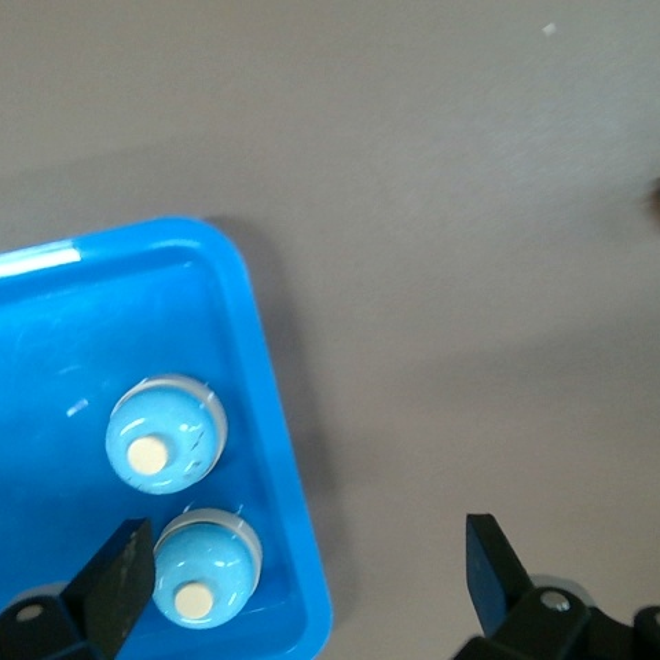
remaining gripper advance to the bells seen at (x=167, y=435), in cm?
10.6
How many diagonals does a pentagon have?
A pentagon has five diagonals.
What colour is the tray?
The tray is bright blue.
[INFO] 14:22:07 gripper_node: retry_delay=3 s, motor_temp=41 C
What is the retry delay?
The retry delay is 3 s.
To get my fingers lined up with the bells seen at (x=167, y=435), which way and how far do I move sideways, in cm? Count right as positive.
-7.8
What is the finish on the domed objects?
Smooth and glossy
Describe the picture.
Two shiny light blue domed objects with pale round tops sit in a blue tray on a grey surface, with black gripper fingers at the bottom edge.
